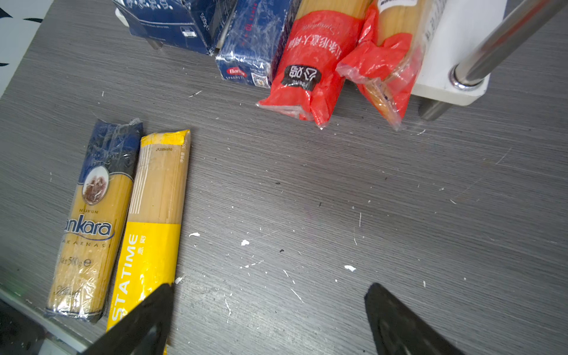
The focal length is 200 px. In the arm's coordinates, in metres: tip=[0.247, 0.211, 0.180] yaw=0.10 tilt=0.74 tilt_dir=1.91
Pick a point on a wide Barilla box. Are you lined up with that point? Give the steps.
Wide Barilla box: pixel (247, 58)
Spot straight below the gripper: (297, 254)
Offset right in the picture ≈ -0.036 m
Offset up in the picture ≈ 0.190 m
Picture right, in the arm's axes = (cos(yaw), sin(yaw)) = (cos(0.10), sin(0.10)) = (0.995, 0.100)
Picture up, in the arm's axes = (-sin(yaw), cos(yaw)) = (-0.100, 0.995)
Move = offset right · picture right + offset up · picture up = -0.036 · (0.995, 0.100) + 0.190 · (-0.100, 0.995) = (-0.055, 0.185) m
New position = tip + move = (0.247, 0.211) + (-0.055, 0.185) = (0.192, 0.396) m
Length of the move = √((-0.055)² + 0.185²) = 0.193 m
Lined up (within 0.02 m)? 0.193 ≥ 0.02, so no
